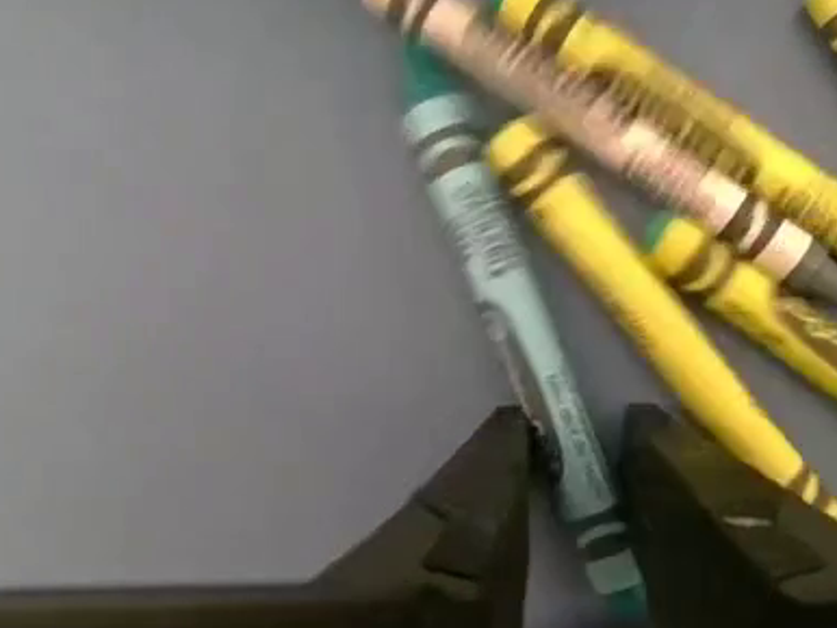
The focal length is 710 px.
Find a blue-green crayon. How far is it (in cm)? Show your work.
Position in the image: (443, 135)
Edges: (409, 46), (637, 615)
Apparent span = √((637 - 409)² + (615 - 46)²) = 613 px
Physical span ≈ 8.8 cm
Depth = focal length · physical span / apparent span = 710 · 8.8 / 613 = 10.2 cm
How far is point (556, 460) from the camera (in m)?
0.10
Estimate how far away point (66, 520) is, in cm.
10.6
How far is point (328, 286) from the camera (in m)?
0.10
